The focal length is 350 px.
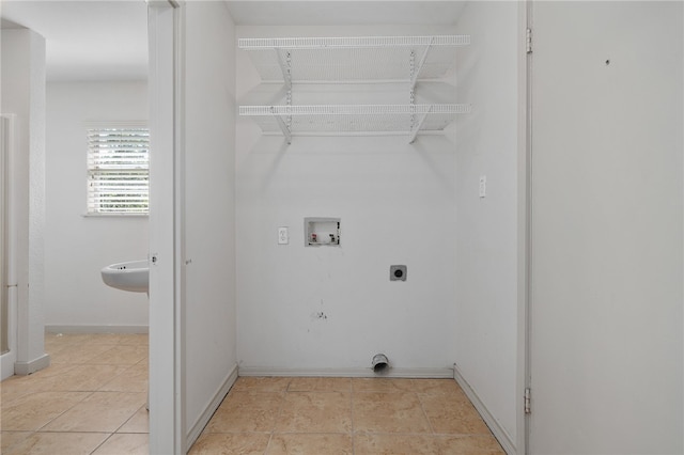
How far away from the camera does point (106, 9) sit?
229cm

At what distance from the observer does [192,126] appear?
1711 mm

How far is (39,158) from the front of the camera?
261cm

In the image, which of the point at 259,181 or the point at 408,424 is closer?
the point at 408,424

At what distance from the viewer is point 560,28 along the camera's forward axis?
125cm

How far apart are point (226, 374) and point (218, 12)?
7.32 ft

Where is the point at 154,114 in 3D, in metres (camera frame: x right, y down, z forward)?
(-0.83, -0.50, 1.54)

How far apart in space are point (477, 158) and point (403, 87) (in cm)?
81

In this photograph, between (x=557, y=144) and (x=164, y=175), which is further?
(x=164, y=175)

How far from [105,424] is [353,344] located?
1.49 metres

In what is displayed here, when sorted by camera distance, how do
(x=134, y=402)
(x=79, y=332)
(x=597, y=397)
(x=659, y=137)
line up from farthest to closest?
(x=79, y=332) → (x=134, y=402) → (x=597, y=397) → (x=659, y=137)

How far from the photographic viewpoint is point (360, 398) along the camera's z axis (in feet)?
6.98

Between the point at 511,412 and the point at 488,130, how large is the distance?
139 cm

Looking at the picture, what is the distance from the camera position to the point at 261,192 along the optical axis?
8.05 feet

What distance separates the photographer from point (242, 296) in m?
2.45

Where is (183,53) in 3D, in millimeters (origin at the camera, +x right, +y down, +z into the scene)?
(-725, -793, 1585)

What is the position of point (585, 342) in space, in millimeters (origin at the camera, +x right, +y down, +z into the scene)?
(792, 374, 1131)

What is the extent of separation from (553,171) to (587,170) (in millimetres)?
182

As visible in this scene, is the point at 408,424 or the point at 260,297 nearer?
the point at 408,424

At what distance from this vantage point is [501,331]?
1696 millimetres

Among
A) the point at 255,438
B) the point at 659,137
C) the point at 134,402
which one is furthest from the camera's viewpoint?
the point at 134,402

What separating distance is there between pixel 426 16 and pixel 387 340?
2.23 m

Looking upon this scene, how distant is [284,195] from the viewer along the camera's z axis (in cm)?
246
